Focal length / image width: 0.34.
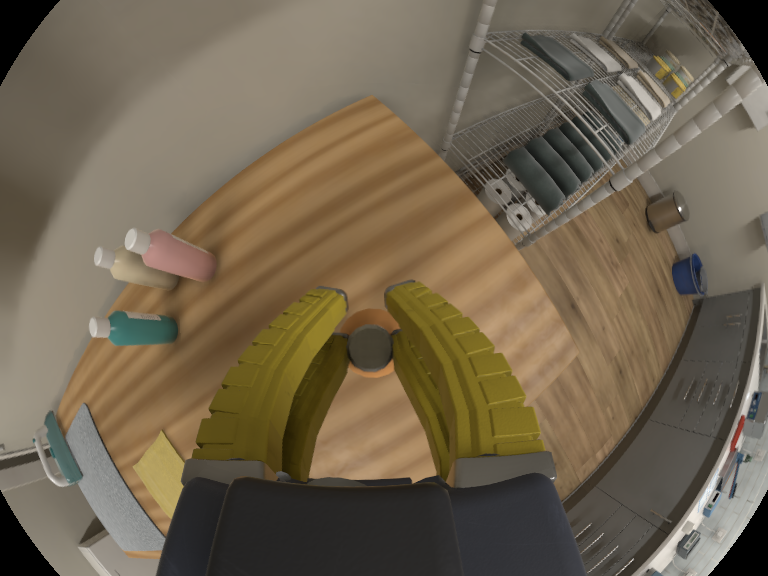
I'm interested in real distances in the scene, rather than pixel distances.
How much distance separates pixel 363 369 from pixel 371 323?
0.128 ft

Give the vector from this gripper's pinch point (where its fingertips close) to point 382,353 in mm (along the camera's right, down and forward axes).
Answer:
(8, 16, -6)

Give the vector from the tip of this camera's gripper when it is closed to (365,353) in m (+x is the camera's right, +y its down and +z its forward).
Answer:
(-0.001, 0.016, -0.007)

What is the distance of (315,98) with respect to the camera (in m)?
0.377

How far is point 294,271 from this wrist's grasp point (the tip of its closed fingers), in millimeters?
249

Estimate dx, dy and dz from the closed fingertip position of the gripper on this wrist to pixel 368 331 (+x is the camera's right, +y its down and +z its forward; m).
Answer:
(0.000, 0.004, -0.005)

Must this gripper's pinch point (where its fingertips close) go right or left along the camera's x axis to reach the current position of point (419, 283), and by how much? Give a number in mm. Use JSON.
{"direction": "right", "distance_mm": 27}

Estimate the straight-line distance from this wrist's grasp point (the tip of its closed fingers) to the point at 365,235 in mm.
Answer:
241

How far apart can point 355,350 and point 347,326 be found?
0.137 feet

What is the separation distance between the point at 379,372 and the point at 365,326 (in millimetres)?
50

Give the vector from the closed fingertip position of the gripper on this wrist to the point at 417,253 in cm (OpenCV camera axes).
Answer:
(5.6, -6.8, 21.7)

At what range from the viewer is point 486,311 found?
13.78 inches

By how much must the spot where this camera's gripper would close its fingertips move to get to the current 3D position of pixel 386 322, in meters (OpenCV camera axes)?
(0.010, 0.004, 0.030)

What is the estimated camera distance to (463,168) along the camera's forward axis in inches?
46.03

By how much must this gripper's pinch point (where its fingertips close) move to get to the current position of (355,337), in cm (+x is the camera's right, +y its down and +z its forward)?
(-0.7, 0.7, -0.5)

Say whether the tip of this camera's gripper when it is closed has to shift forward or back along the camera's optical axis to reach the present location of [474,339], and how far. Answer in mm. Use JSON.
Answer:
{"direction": "back", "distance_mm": 55}

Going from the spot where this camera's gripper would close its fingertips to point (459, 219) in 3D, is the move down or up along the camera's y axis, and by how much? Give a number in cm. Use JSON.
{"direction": "up", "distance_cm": 12.1}

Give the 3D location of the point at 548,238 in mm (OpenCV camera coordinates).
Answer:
(945, -284, 1280)

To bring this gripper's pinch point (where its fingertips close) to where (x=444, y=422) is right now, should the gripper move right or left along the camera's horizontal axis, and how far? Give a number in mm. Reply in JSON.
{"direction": "right", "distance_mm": 32}

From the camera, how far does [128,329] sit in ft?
0.763
